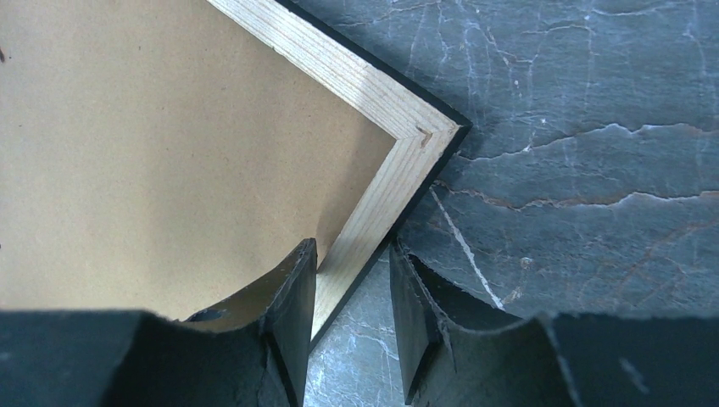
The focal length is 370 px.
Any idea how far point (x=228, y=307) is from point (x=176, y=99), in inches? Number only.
5.5
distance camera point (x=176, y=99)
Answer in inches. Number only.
7.1
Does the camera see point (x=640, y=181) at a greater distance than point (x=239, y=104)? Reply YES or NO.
NO
